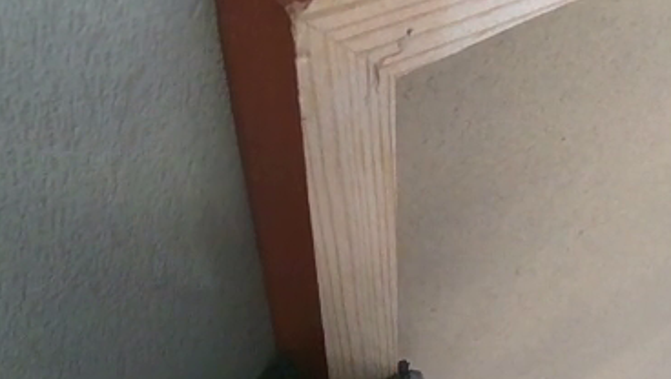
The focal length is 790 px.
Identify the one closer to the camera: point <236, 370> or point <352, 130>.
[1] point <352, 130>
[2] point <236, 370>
1
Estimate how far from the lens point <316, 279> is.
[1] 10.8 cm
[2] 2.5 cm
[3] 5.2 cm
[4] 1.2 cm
1
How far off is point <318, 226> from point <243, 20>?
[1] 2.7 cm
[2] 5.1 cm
1
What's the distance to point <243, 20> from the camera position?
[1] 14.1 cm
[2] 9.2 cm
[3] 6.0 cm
2
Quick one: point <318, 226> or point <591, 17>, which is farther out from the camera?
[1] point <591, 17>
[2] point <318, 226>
1
